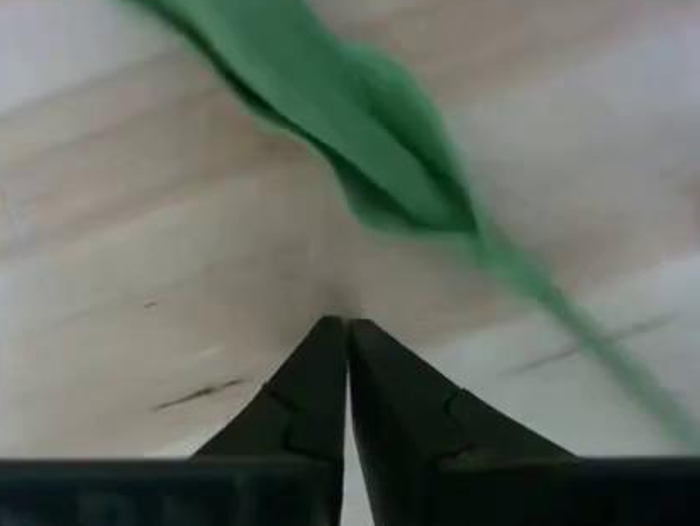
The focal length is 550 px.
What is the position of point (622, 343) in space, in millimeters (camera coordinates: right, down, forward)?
(54, 16, 115)

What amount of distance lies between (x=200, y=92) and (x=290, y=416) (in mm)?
59

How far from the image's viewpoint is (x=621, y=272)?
113mm

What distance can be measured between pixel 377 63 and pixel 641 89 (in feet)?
0.169

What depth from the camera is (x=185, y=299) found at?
100 mm

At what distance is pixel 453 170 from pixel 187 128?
0.048m

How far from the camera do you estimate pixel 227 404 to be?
0.343 feet

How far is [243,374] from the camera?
104 mm

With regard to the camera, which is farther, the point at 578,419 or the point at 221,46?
the point at 578,419

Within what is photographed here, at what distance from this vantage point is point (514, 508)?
0.138ft

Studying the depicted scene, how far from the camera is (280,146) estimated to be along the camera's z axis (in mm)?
98

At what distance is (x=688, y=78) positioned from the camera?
109mm

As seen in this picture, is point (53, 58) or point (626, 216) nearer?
point (53, 58)

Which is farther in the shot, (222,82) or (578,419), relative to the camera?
(578,419)

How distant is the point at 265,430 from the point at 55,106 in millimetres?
68

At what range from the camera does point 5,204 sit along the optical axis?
3.64 inches

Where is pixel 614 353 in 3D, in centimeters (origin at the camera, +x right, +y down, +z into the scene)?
(5.3, 1.8, 11.5)

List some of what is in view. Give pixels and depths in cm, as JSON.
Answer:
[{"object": "leaf", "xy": [324, 106], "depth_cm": 9.5}]
